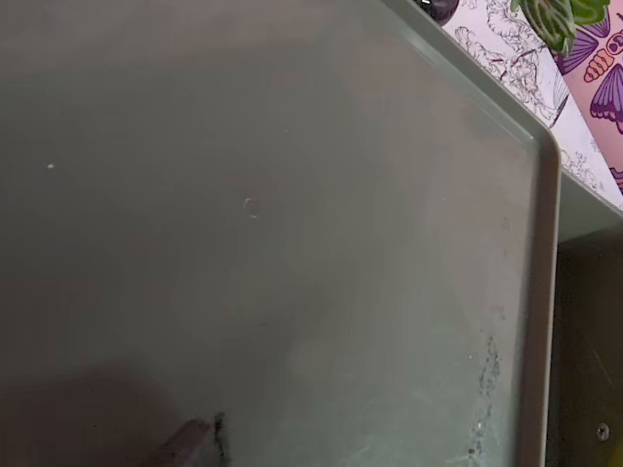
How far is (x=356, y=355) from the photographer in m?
0.140

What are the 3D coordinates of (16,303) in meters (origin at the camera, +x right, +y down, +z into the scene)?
(-0.052, 0.011, 0.110)

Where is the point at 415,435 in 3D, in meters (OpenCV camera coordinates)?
(0.030, 0.052, 0.142)

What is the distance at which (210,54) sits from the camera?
142 mm

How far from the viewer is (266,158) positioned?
0.464ft

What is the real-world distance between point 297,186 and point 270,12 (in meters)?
0.053

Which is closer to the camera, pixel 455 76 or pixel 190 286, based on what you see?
pixel 190 286

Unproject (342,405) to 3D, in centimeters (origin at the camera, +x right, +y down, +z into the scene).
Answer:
(0.9, 4.1, 13.4)

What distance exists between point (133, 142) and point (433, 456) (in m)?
0.110

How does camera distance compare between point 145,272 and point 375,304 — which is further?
point 375,304

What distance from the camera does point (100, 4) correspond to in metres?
0.132

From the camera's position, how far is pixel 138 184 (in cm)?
12.6

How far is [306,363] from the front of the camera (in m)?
0.133

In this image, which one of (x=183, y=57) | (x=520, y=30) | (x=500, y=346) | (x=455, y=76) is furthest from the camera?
(x=520, y=30)

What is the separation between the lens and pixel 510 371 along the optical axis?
16.3cm

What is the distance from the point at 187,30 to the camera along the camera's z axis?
0.462 feet

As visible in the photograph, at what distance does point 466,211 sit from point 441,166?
0.018 metres

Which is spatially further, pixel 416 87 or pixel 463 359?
pixel 416 87

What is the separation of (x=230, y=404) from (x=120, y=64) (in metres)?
0.080

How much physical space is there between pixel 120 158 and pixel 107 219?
14 millimetres

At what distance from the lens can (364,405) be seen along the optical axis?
0.137 metres

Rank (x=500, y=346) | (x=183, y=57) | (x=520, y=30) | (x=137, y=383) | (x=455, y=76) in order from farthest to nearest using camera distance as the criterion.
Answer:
(x=520, y=30) > (x=455, y=76) > (x=500, y=346) > (x=183, y=57) > (x=137, y=383)

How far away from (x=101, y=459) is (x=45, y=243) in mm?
41
